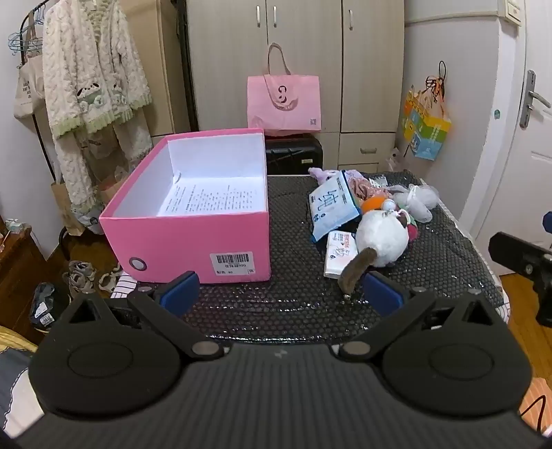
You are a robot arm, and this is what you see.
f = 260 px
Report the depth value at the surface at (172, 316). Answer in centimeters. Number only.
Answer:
7.7
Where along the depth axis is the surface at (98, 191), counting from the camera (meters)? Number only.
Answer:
1.041
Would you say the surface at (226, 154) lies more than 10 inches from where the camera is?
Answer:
yes
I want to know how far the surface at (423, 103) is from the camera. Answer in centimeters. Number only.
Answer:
86.3
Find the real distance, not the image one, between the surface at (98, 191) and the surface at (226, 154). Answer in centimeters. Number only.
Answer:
94.6
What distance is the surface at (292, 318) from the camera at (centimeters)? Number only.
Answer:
27.8
